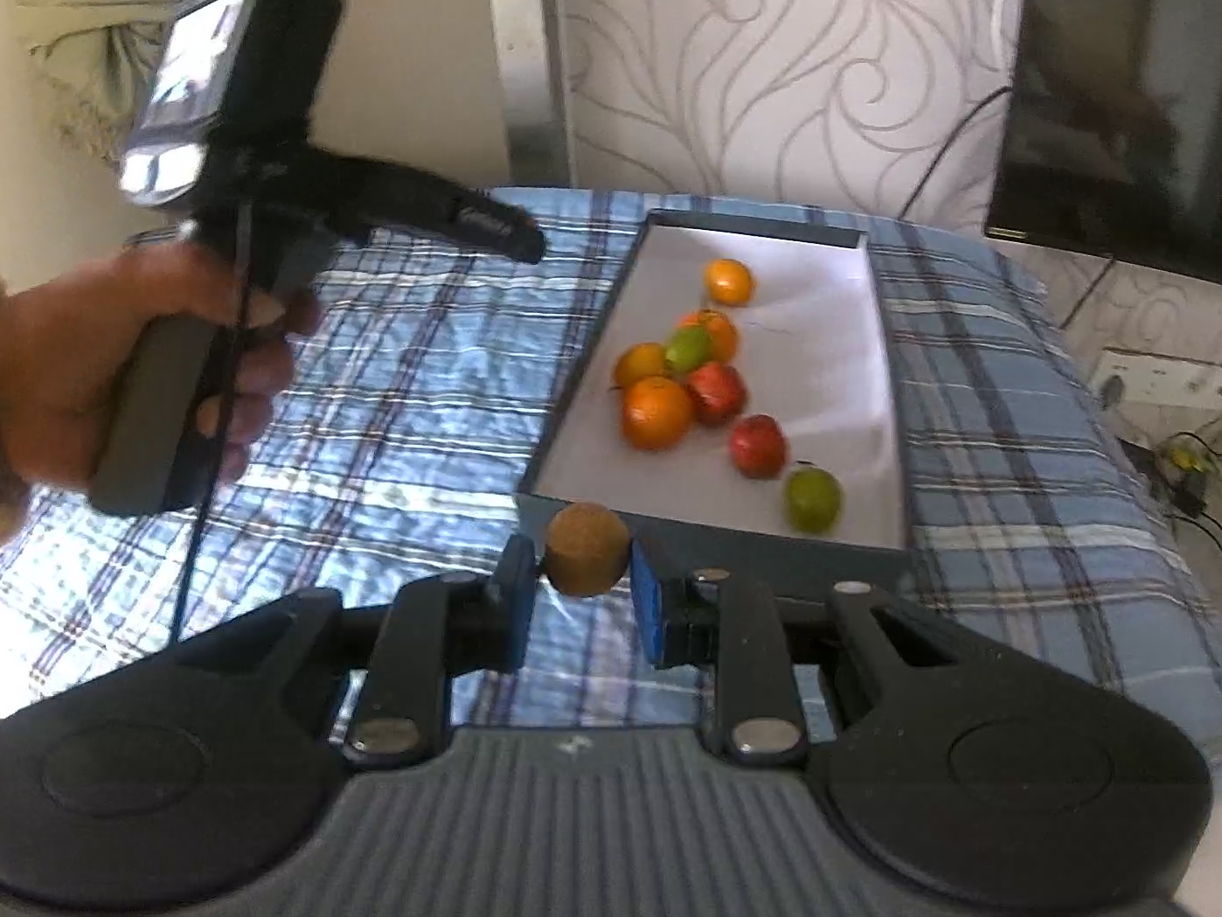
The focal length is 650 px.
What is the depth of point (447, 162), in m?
0.67
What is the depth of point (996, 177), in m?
0.52
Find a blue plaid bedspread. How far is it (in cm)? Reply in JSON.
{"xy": [390, 462], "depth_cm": 35.4}
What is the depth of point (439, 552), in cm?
30.0
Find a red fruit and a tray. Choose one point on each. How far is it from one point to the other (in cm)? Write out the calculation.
Red fruit: pixel (759, 442), depth ≈ 30.8 cm
Tray: pixel (812, 356), depth ≈ 39.8 cm
Gap in the image plane ≈ 7.8 cm
Depth gap = 39.8 − 30.8 = 9.0 cm
Total distance = √(gap in the image plane² + depth gap²) = √(7.8² + 9.0²) = 11.9 cm
